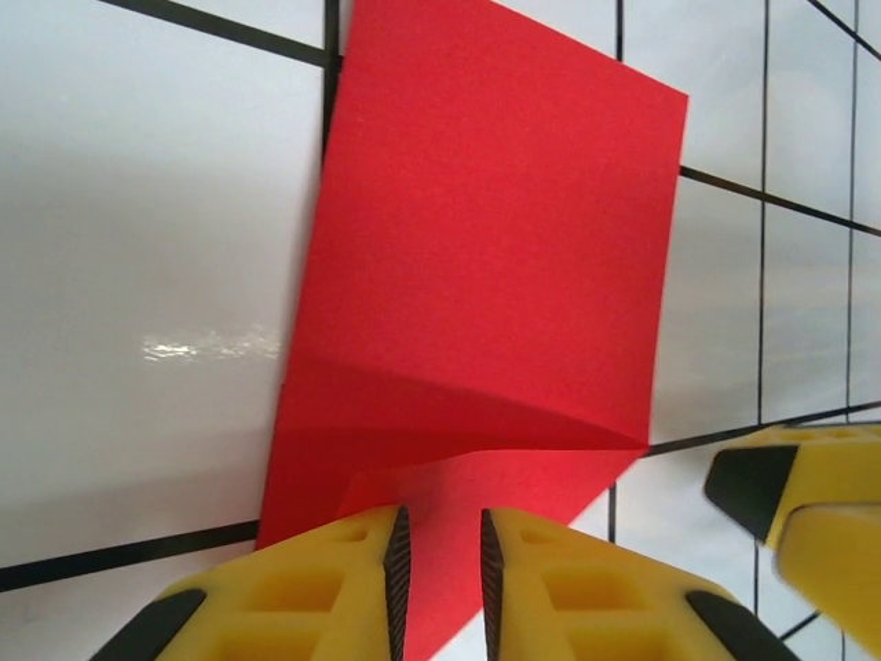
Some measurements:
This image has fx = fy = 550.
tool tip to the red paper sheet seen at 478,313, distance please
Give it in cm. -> 6.3 centimeters
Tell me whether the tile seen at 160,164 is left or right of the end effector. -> left
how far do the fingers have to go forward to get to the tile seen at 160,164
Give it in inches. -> 1.4 inches
